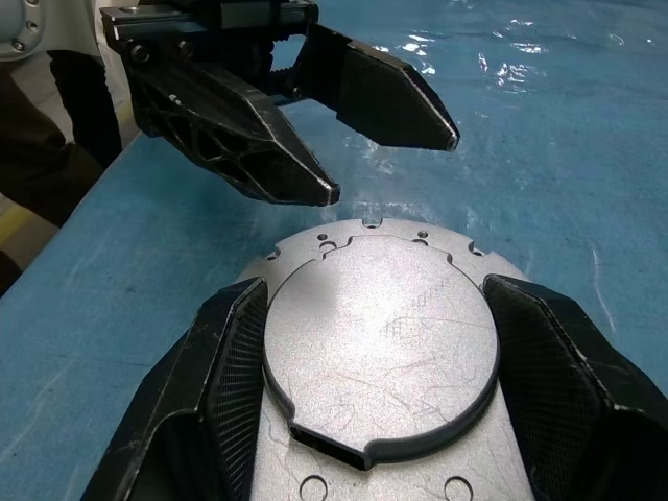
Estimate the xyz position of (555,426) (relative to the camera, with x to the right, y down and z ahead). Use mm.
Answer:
(37, 29, 68)

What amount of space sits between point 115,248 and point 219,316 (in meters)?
0.11

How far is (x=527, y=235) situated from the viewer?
170 mm

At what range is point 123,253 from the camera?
16.6 centimetres

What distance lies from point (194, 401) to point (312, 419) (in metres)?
0.02

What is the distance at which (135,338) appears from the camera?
0.455ft

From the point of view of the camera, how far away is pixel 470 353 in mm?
82

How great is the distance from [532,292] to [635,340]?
0.277 feet

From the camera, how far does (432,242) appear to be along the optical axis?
0.11 m

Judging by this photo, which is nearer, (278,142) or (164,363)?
(164,363)

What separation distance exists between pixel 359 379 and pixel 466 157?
158 millimetres

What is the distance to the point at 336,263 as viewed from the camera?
0.332 feet

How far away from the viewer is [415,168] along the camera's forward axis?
201 millimetres

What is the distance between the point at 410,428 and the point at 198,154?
0.09 m

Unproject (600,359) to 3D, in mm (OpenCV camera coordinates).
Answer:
(42, 17, 64)

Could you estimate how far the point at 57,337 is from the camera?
0.14 m

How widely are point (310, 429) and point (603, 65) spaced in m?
0.32

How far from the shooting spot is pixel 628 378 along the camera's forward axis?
61 mm

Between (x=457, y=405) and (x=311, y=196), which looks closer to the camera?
(x=457, y=405)

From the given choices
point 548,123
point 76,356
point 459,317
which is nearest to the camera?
point 459,317

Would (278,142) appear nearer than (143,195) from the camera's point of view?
Yes

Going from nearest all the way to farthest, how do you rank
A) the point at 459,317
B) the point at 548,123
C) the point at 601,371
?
1. the point at 601,371
2. the point at 459,317
3. the point at 548,123

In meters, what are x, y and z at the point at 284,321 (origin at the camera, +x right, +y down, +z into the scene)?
(-0.010, 0.015, 0.090)
